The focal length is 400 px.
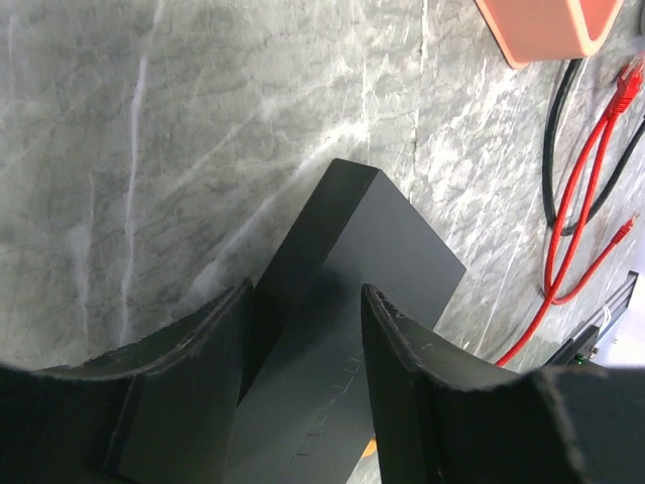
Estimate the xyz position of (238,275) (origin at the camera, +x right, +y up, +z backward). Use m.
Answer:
(-0.031, -0.012, -0.149)

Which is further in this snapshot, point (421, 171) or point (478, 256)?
point (478, 256)

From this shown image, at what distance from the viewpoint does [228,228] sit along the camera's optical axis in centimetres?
14.0

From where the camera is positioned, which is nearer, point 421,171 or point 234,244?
point 234,244

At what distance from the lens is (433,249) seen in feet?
0.60

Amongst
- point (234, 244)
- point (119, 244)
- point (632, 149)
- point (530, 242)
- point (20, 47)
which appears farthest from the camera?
point (632, 149)

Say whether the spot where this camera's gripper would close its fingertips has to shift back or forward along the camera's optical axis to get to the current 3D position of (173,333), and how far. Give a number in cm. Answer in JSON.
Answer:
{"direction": "back", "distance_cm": 5.6}

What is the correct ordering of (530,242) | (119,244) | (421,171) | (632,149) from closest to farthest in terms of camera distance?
(119,244) → (421,171) → (530,242) → (632,149)

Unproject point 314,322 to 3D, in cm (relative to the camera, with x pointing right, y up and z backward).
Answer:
(-0.2, -2.9, -14.7)

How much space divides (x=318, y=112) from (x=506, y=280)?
0.789 ft

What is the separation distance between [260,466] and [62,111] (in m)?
0.14

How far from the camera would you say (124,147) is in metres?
0.11

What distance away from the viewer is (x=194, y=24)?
112 millimetres

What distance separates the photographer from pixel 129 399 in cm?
5.8

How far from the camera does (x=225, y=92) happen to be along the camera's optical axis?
124 mm

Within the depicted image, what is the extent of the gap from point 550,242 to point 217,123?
0.32m

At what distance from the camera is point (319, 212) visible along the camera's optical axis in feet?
0.50

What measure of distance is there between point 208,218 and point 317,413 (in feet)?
0.31

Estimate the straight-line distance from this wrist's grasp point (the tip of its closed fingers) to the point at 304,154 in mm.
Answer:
52

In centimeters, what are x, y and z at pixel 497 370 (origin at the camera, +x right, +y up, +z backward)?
(3.3, -2.3, -7.2)

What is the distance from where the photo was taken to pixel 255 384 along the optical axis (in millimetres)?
138

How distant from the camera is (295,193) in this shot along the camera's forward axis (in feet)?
0.51

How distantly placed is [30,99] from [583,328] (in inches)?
26.08

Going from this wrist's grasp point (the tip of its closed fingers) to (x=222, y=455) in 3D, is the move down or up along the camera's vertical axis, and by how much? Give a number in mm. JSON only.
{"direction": "down", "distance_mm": 42}

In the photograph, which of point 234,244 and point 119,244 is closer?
point 119,244

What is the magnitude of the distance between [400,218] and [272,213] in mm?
52

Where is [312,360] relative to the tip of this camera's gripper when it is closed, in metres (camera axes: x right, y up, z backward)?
(0.003, -0.027, -0.004)
